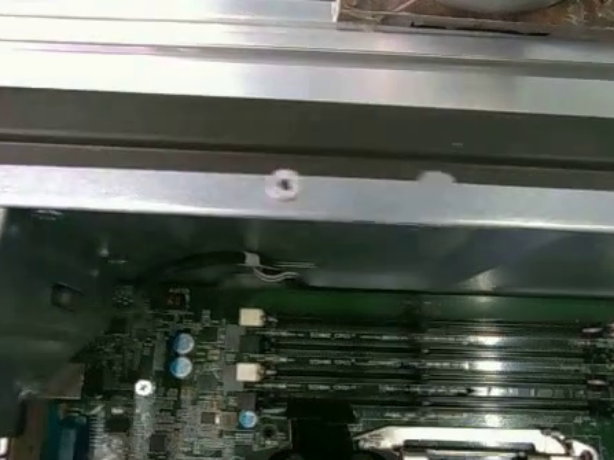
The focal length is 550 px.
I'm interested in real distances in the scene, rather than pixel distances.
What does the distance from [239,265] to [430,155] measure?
11.2 cm

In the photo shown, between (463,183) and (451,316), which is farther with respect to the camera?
(451,316)

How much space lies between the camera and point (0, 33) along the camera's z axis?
0.26m

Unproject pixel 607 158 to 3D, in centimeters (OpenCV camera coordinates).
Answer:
(4.7, -1.1, 8.7)

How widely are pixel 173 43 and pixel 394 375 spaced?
0.619ft

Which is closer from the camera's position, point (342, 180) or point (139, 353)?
point (342, 180)

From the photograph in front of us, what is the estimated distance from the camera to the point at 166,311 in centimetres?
22.6

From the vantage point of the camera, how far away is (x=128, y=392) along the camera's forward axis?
0.22m

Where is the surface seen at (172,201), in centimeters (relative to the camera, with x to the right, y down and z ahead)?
(-2.0, -0.4, 8.2)

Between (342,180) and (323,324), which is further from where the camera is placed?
(323,324)

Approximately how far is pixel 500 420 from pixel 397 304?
6.2 cm

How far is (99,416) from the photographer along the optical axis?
0.21 meters

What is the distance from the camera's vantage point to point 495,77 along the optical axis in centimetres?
29.1

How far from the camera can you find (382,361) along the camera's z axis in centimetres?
22.7

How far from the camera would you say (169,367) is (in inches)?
8.70

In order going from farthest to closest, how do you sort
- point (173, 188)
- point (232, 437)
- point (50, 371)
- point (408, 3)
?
point (408, 3) > point (232, 437) > point (50, 371) > point (173, 188)

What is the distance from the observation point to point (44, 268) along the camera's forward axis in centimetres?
12.7

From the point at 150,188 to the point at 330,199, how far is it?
0.090 feet

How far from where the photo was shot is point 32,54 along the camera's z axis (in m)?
0.26

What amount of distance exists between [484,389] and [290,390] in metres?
0.08

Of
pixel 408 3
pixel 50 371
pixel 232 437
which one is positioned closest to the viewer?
pixel 50 371

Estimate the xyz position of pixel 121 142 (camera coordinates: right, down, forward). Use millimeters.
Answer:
(-28, -13, 82)
